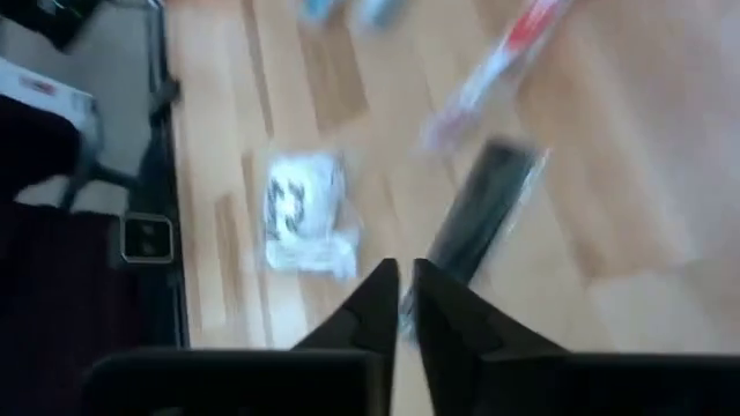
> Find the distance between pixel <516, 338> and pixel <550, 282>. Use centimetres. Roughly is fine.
14 centimetres
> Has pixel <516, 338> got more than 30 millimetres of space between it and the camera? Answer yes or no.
Yes
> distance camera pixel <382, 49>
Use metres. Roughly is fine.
0.26 metres
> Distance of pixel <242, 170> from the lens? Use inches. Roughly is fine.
13 inches
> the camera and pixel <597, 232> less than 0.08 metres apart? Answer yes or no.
No
